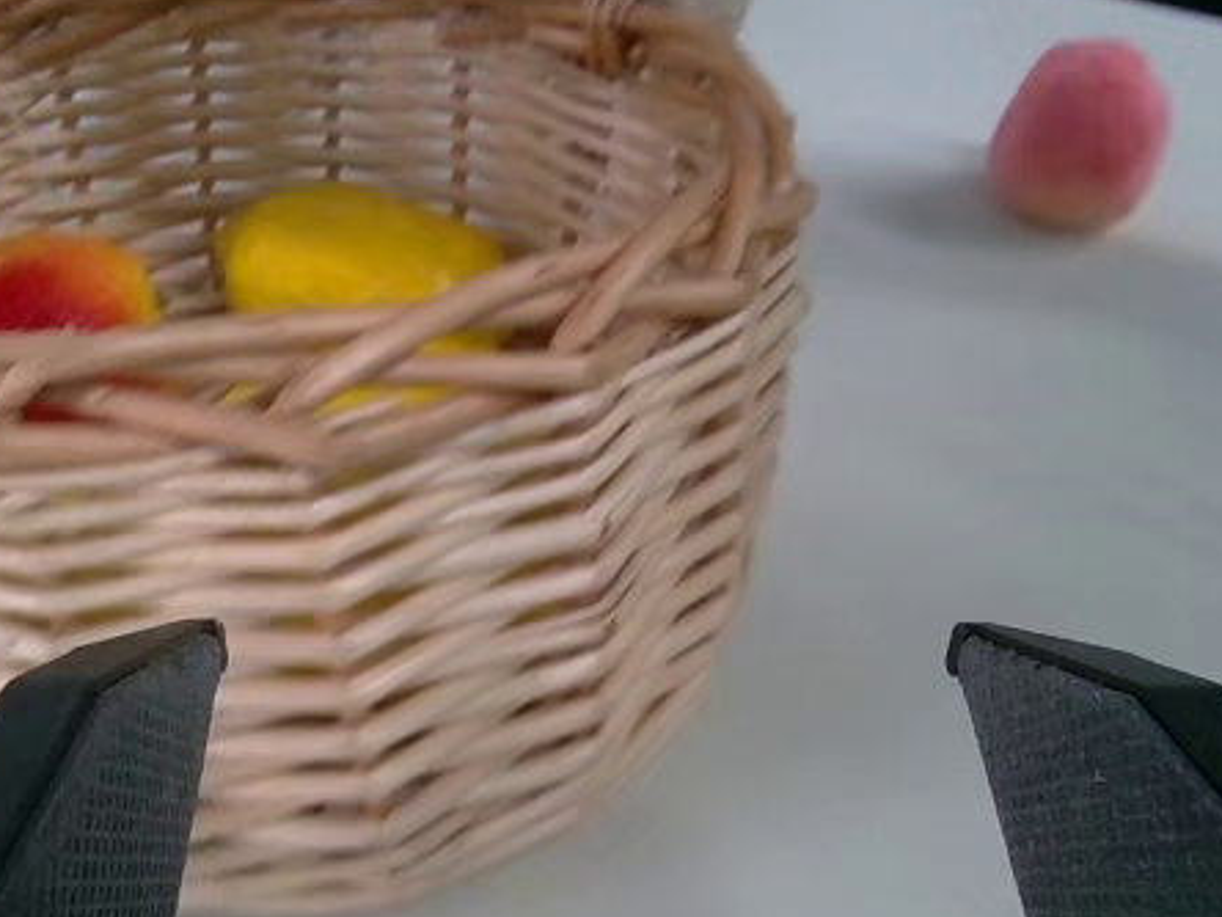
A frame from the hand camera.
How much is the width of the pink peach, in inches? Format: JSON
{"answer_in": 2.3}
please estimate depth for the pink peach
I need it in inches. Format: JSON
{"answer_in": 14.8}
